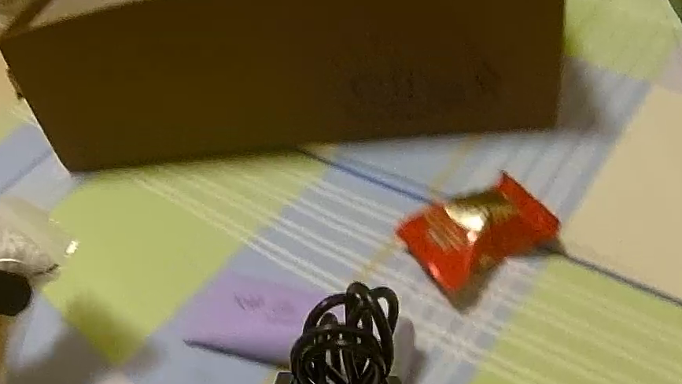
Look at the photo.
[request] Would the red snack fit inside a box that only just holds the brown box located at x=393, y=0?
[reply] yes
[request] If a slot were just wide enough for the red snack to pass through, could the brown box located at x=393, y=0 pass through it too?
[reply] no
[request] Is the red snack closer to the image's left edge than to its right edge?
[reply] no
